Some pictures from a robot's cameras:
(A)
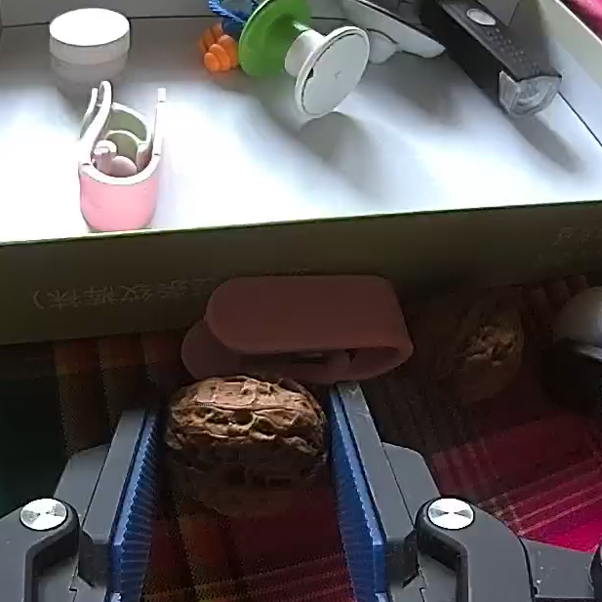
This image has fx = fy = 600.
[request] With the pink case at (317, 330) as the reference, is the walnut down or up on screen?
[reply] down
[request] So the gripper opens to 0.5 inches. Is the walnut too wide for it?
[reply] yes
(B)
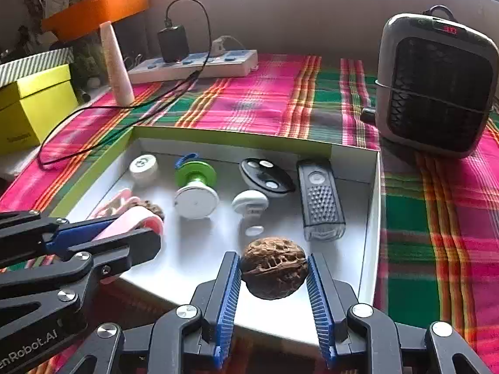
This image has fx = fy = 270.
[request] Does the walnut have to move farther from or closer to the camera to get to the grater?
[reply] farther
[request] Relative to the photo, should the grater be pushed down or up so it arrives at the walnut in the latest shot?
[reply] down
